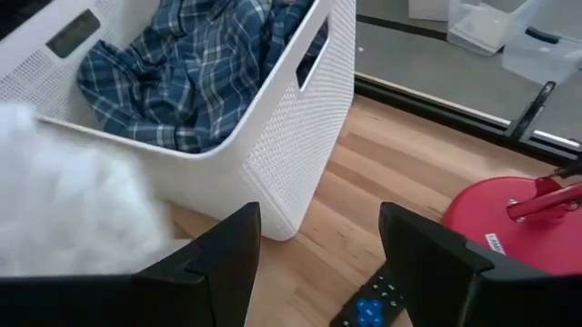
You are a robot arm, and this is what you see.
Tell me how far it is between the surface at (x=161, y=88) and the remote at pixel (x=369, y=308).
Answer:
About 33.1 cm.
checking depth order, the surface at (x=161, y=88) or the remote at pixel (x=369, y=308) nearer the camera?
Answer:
Should be the remote at pixel (x=369, y=308).
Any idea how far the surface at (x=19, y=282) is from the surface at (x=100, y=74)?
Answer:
47.0 cm or so.
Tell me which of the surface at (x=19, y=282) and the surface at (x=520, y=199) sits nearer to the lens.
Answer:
The surface at (x=19, y=282), by the look of it.
